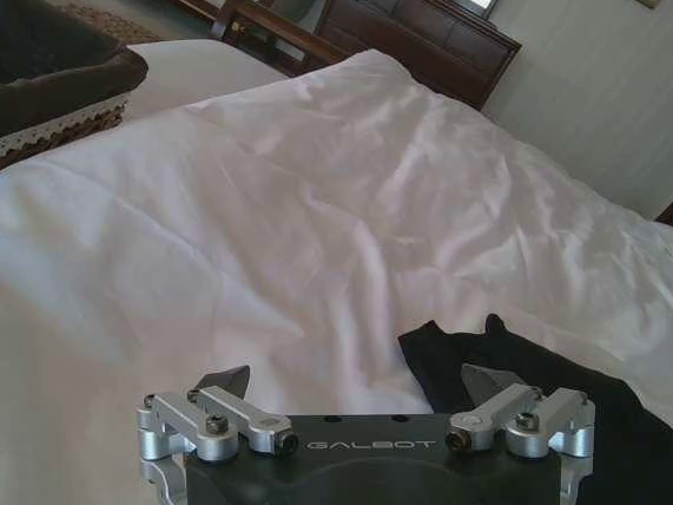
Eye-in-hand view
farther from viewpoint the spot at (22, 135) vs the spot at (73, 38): The spot at (73, 38)
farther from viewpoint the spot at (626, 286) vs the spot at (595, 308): The spot at (626, 286)
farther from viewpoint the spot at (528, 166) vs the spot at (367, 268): The spot at (528, 166)
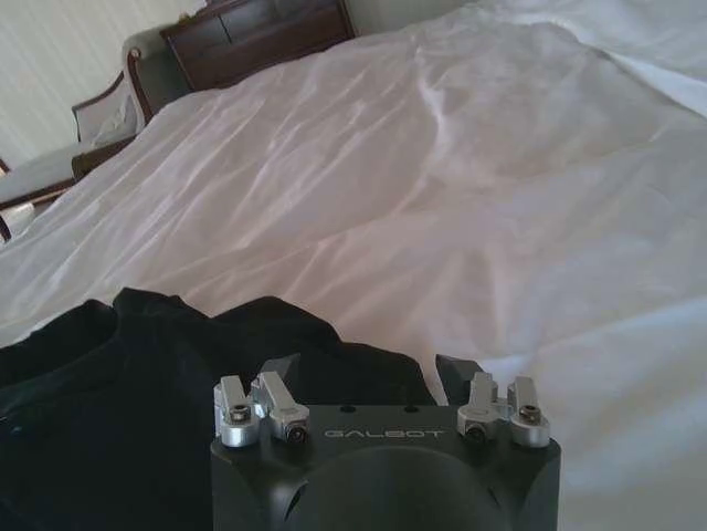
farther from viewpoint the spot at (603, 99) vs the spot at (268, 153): The spot at (268, 153)
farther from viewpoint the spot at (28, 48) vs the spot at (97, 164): The spot at (28, 48)
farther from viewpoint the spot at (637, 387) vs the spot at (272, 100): The spot at (272, 100)
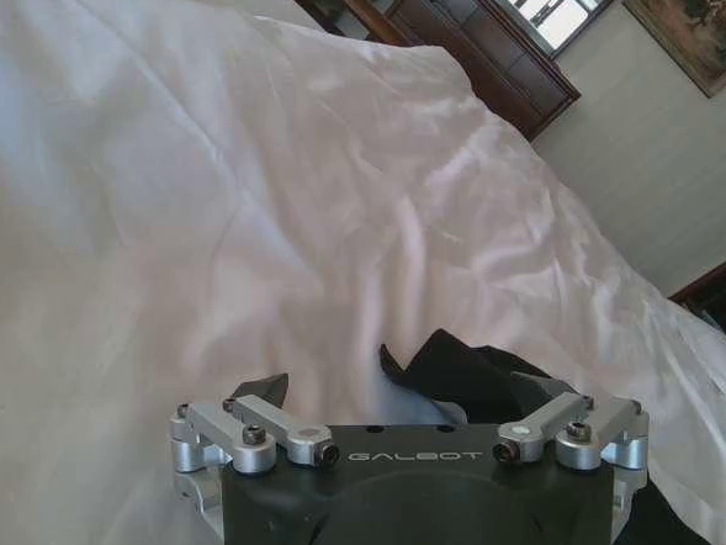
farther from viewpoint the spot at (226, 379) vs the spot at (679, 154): The spot at (679, 154)
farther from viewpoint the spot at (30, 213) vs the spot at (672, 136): The spot at (672, 136)
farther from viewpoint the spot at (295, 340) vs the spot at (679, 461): The spot at (679, 461)
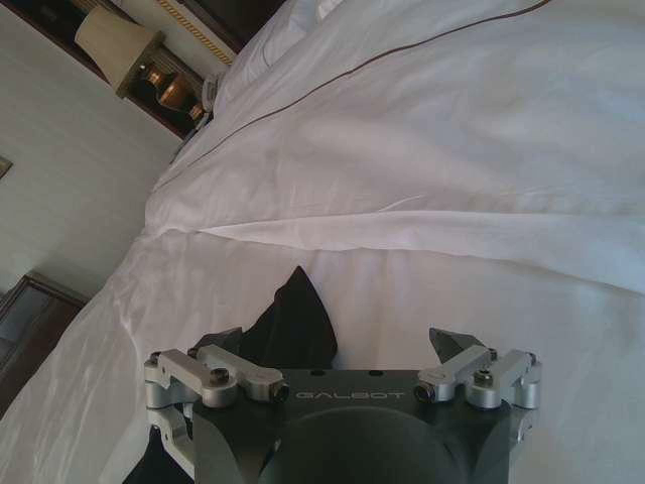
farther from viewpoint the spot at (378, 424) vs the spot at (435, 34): The spot at (435, 34)
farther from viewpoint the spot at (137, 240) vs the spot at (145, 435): The spot at (137, 240)
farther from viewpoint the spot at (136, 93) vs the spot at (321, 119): The spot at (136, 93)
